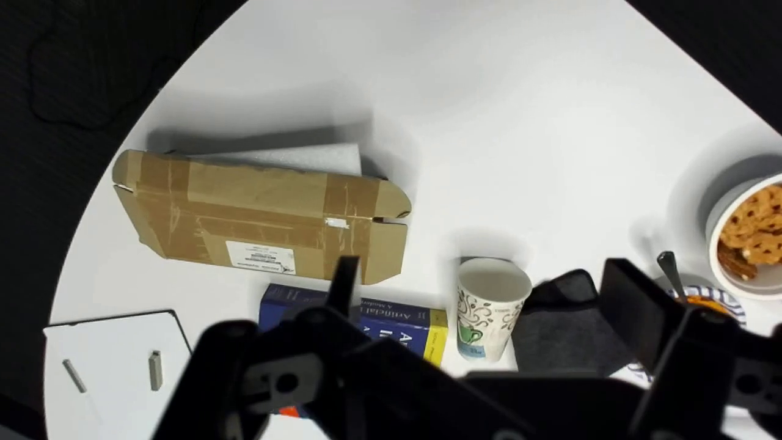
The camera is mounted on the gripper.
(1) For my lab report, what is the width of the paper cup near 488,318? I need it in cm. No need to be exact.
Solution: 7 cm
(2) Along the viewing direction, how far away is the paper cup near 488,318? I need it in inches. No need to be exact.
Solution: 20 in
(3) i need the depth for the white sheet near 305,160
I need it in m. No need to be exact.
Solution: 0.46 m
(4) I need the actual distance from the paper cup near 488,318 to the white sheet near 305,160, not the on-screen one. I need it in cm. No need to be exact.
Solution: 27 cm
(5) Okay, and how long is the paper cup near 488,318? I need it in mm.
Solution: 131 mm
